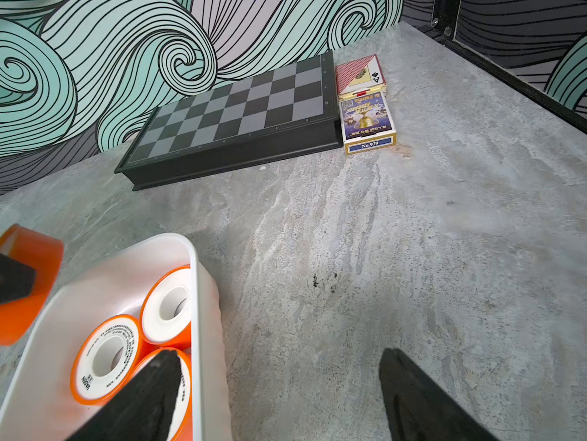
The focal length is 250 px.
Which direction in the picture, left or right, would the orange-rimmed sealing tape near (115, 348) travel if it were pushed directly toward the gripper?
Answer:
right
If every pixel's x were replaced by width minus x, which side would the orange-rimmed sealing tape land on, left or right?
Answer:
right
